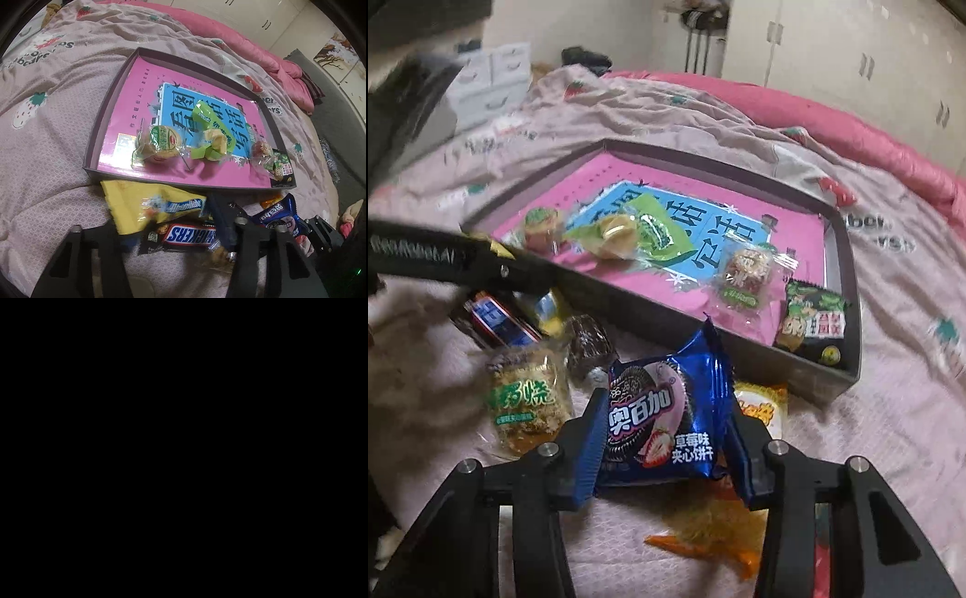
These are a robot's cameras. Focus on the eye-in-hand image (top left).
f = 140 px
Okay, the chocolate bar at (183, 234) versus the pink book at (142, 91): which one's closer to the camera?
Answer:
the chocolate bar
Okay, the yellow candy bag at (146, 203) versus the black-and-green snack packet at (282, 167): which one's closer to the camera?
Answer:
the yellow candy bag
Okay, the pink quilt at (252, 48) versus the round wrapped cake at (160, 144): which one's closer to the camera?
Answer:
the round wrapped cake
